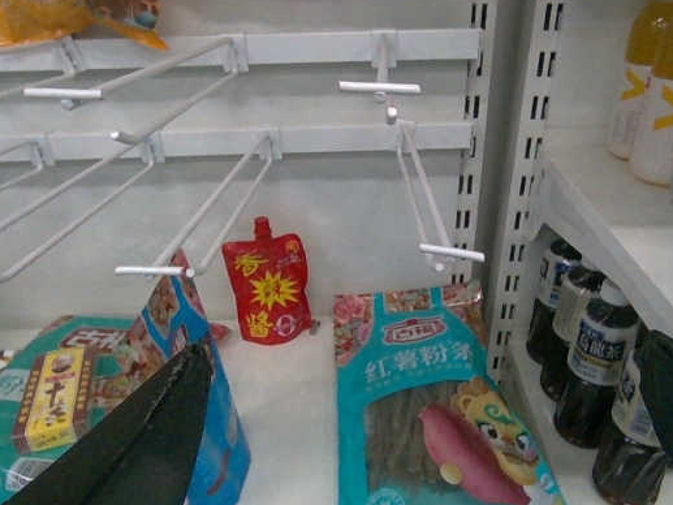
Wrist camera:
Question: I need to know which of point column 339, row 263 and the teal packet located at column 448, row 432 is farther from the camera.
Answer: Point column 339, row 263, it's more distant.

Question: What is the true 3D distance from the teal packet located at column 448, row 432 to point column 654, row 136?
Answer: I'd say 34.0 centimeters.

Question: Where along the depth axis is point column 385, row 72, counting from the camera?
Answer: The depth is 53.3 centimeters.

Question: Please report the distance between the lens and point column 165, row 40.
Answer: About 52.8 centimeters.

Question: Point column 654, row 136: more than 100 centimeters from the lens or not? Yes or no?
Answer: No

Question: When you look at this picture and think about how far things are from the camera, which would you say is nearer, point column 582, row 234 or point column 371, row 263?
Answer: I'd say point column 582, row 234.

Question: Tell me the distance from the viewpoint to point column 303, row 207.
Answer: About 64.9 centimeters.

